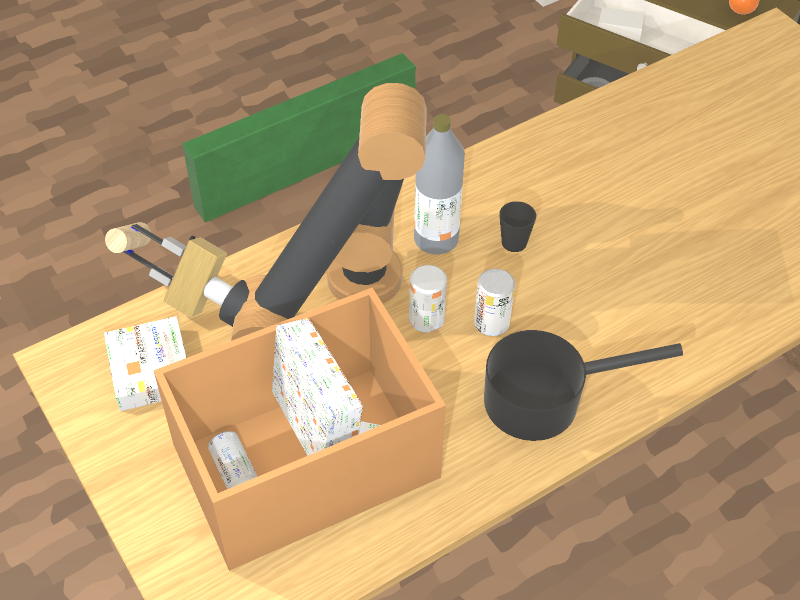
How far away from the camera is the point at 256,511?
175.8 cm

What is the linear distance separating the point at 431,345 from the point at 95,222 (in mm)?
1656

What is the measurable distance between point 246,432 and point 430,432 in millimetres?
361

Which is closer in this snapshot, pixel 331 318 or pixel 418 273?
pixel 331 318

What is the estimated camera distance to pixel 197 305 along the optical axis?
2.12 m

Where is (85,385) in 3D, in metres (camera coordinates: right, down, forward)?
(-0.558, 0.152, 2.073)

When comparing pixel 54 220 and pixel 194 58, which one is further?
pixel 194 58

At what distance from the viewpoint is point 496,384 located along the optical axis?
2077 mm

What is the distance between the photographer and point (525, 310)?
218.7 cm

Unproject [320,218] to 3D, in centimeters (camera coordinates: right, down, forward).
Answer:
(-13.4, -13.7, 196.6)

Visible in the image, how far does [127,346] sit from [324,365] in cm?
44.8

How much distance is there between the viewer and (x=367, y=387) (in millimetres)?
2072

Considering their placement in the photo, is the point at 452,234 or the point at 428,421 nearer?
the point at 428,421

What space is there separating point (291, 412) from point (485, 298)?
41.2cm

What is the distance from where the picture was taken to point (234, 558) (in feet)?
6.01

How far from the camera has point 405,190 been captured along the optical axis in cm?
237.8

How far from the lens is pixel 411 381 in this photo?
187.5 centimetres
